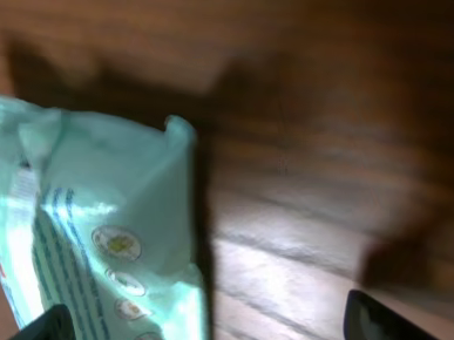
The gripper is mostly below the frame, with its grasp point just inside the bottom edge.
Specify the displacement of the fingertips to the green packet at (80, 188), resolved along the gripper's left-right, up-down and forward-back axes.
Answer: 3.0 centimetres to the left, 3.2 centimetres up and 1.5 centimetres forward, gripper frame.
